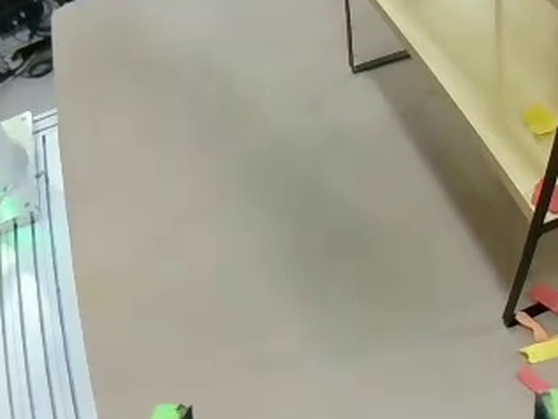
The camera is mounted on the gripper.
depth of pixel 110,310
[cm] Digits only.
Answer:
64.4
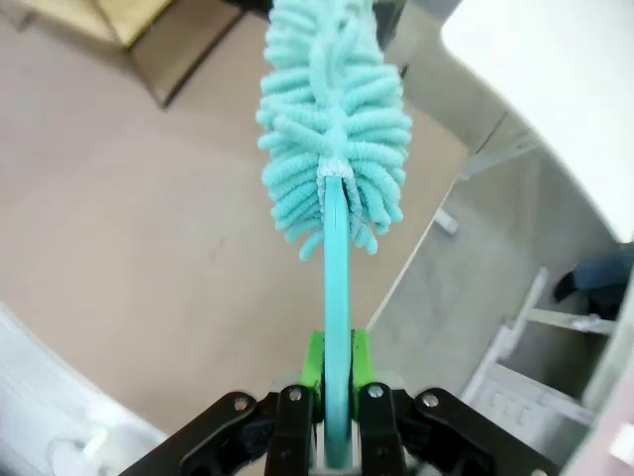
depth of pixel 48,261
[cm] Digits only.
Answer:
41.1
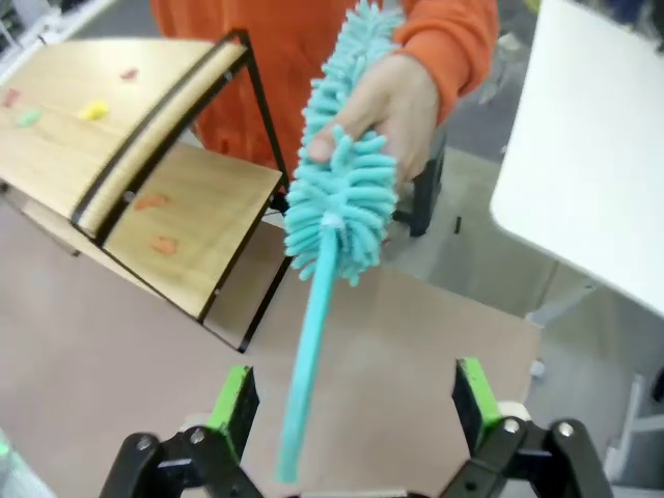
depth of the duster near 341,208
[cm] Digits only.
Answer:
21.8
